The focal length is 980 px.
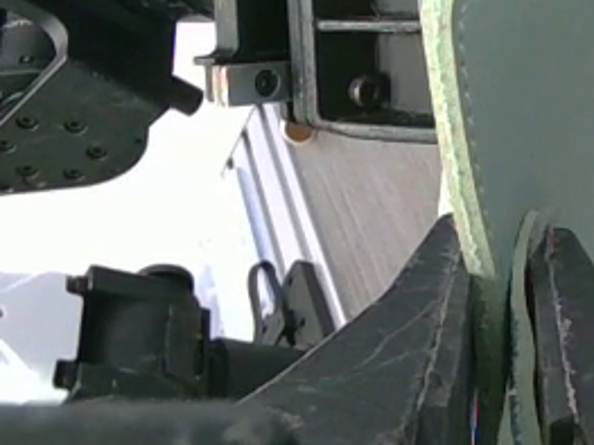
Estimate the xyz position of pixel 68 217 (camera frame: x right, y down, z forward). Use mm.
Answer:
(-175, -6, 841)

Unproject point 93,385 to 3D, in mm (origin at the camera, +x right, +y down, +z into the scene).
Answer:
(-89, 73, 489)

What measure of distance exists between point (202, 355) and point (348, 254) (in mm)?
109

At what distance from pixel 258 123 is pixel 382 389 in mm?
720

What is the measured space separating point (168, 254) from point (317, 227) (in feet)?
0.862

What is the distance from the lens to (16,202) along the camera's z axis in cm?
82.5

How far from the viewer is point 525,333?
11.4cm

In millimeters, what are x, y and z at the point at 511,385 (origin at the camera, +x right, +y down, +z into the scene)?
(26, 19, 116)

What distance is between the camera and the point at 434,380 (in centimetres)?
8.8

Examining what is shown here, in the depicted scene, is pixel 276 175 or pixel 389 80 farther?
pixel 276 175

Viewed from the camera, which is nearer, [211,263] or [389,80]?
[389,80]

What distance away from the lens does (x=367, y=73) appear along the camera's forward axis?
21.4 centimetres

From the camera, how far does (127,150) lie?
331mm

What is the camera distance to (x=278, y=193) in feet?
2.372

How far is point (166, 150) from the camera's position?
82.8 cm

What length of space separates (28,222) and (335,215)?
0.311 m

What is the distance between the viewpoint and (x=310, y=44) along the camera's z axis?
20.9 centimetres

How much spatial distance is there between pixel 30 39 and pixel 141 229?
0.549 meters

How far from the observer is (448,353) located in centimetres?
9.4

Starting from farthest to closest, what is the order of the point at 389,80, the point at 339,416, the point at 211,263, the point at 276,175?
1. the point at 211,263
2. the point at 276,175
3. the point at 389,80
4. the point at 339,416

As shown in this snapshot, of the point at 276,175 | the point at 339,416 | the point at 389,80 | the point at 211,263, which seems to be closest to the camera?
the point at 339,416

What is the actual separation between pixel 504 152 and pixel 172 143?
0.718m
